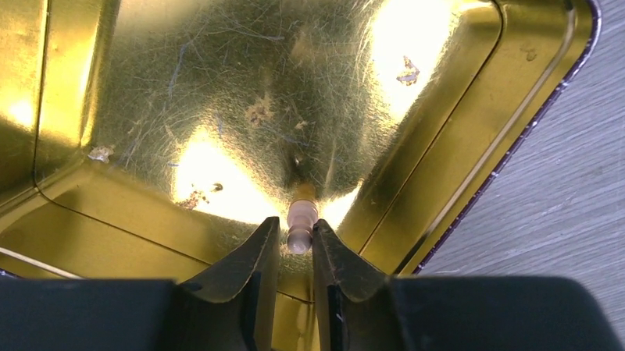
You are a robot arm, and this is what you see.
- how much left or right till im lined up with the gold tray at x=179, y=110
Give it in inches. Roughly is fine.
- 2 in left
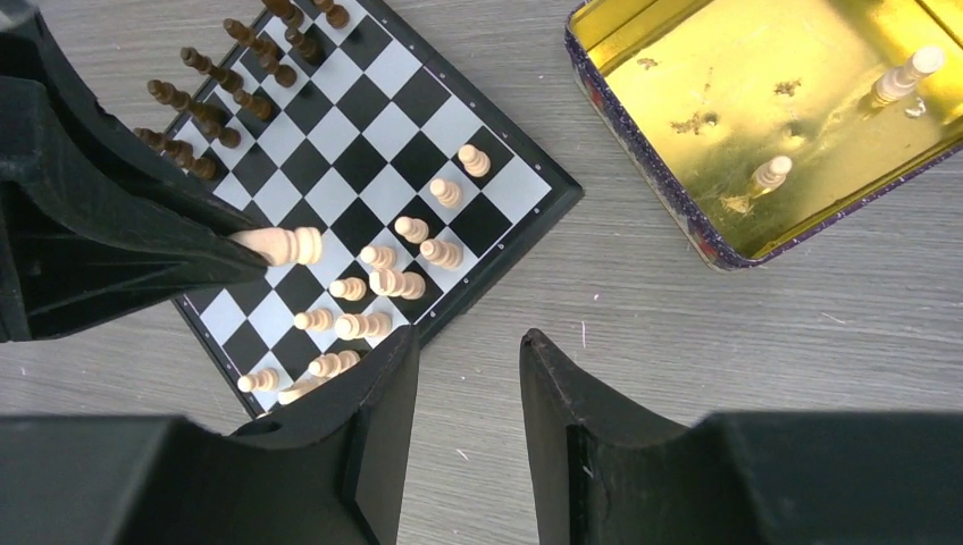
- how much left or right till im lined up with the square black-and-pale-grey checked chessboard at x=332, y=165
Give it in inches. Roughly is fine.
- 4 in left
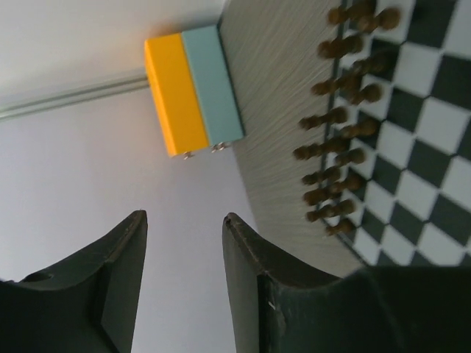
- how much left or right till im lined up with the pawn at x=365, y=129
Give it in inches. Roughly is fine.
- 6 in right
